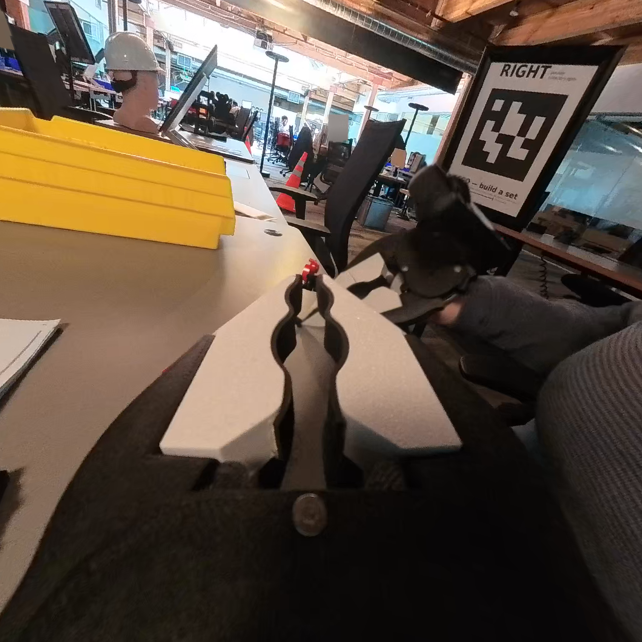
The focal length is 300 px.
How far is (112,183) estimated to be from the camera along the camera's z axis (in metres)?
0.335

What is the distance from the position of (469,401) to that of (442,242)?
0.218 m

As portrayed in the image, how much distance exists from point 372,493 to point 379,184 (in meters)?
4.969

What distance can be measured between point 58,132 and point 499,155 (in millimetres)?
817

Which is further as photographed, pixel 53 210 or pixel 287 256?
pixel 287 256

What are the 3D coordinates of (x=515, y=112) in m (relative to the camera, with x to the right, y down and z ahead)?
(0.397, -0.428, 0.612)

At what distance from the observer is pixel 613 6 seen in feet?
12.012

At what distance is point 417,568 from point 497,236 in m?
0.238

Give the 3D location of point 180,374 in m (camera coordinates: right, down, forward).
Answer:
(-0.038, 0.014, 0.081)

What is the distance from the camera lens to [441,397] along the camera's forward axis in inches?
3.04

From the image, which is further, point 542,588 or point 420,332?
point 420,332

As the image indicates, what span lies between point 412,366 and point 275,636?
0.202ft

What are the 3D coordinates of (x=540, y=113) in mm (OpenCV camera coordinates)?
(424, -404, 580)

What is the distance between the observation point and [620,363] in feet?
0.681

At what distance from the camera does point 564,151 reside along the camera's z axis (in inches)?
22.31

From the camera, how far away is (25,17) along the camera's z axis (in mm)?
3898

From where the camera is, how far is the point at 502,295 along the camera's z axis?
0.311 metres

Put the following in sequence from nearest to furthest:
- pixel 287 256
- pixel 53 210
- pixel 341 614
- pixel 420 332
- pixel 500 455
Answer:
pixel 341 614, pixel 500 455, pixel 53 210, pixel 287 256, pixel 420 332

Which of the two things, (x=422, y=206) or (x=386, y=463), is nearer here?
(x=386, y=463)

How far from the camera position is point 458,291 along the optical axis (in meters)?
0.255

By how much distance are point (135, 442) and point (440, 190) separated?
20.1 centimetres

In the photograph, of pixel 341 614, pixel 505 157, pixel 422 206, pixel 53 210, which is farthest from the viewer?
pixel 505 157

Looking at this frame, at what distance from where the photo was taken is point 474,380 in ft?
1.620
